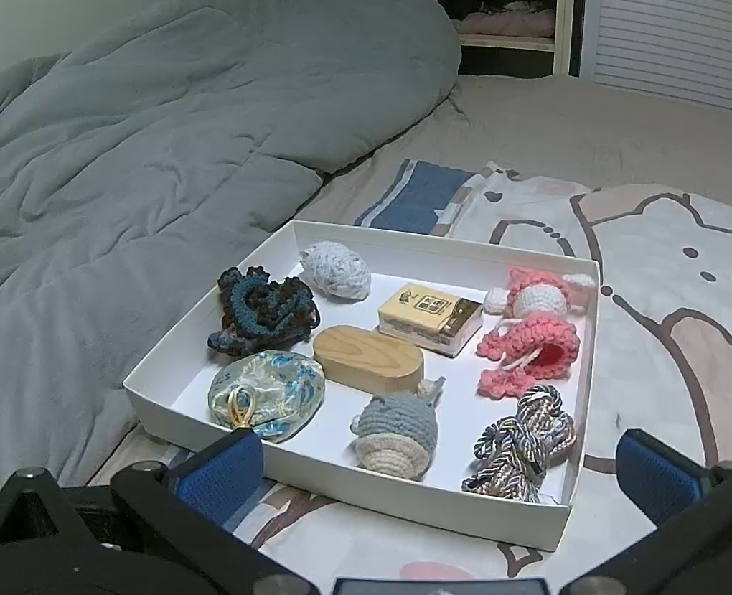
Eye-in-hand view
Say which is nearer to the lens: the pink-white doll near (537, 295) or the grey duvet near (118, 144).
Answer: the pink-white doll
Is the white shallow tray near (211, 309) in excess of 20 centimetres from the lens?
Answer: yes
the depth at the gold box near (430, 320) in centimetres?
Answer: 41.8 centimetres
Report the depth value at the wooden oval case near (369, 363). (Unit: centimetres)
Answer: 39.0 centimetres
